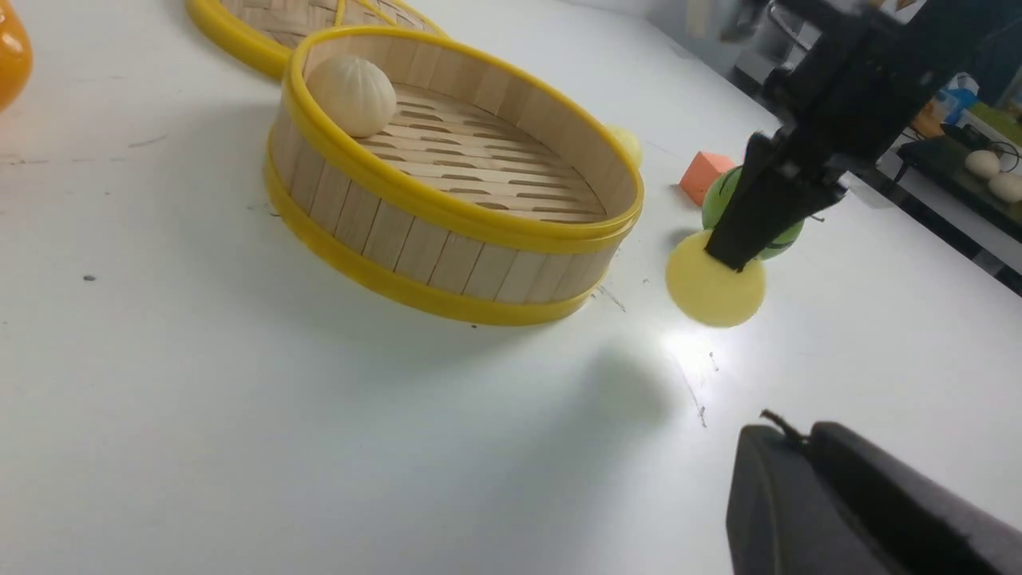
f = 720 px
Edge to edge, the steamer basket near (x=469, y=208) spans 19.9 centimetres.
